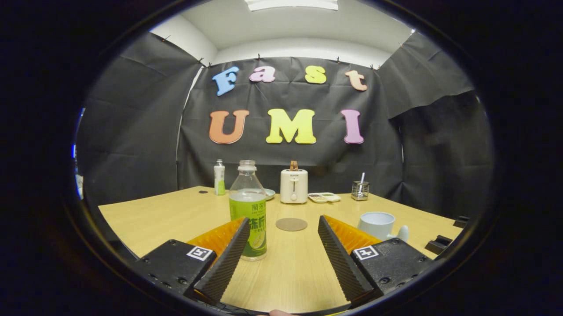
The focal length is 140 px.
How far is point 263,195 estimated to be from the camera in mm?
201

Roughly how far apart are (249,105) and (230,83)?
1.104 feet

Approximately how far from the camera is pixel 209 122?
0.911 meters

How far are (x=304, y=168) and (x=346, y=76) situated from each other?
102.1cm

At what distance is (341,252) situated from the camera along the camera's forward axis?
0.071m

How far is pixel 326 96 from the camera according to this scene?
0.941 m

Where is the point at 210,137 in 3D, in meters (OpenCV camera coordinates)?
(-0.542, -0.191, 0.902)

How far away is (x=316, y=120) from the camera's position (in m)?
0.924

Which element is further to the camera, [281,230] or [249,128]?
[249,128]

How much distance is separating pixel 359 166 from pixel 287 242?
0.830 m

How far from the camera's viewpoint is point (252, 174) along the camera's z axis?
0.686ft

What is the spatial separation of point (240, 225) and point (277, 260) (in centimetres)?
15.5

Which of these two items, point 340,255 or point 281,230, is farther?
point 281,230

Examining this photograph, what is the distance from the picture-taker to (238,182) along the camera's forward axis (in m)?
0.199

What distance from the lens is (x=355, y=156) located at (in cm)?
90.4

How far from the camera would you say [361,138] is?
0.906 m

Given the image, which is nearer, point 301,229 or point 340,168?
point 301,229

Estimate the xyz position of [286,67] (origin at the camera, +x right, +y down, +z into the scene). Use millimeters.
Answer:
(5, -919, 961)

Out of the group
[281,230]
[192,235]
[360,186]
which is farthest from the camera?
[360,186]

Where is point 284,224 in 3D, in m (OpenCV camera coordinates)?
(-0.002, 0.212, 0.372)

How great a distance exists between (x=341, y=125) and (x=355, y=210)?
26.73 inches

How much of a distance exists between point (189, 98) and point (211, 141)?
541mm

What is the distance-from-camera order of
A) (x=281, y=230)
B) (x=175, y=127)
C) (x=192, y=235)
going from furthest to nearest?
(x=175, y=127) → (x=281, y=230) → (x=192, y=235)
